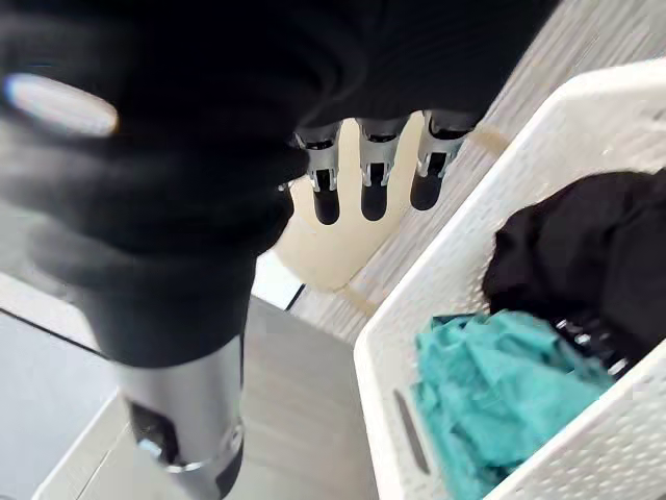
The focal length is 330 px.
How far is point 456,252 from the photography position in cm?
36.9

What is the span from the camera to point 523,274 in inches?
12.00

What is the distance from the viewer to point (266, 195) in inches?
2.36

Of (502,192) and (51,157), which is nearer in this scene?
(51,157)

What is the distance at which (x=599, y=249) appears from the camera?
0.849 ft

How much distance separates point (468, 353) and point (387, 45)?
0.286m

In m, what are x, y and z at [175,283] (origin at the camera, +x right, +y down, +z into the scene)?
(-0.025, 0.003, 0.058)

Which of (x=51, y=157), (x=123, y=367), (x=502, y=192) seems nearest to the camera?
(x=51, y=157)

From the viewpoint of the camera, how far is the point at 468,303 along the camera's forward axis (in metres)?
0.382

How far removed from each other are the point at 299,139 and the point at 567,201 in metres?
0.268

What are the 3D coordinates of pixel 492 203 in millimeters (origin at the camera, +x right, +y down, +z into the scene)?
(191, -68, 358)

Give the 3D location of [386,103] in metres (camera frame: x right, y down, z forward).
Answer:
(0.016, -0.038, 0.077)

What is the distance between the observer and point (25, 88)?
4.2 centimetres

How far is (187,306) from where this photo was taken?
6.1 centimetres

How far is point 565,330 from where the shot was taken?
0.273 m

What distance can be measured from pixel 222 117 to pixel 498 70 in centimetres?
6.3

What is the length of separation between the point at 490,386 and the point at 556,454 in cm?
8.6

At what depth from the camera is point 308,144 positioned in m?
0.140

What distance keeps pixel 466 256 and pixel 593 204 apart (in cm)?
12.3

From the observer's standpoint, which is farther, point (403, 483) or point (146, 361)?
point (403, 483)

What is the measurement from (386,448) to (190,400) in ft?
0.908

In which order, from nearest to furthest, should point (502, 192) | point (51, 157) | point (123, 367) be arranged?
point (51, 157) < point (123, 367) < point (502, 192)
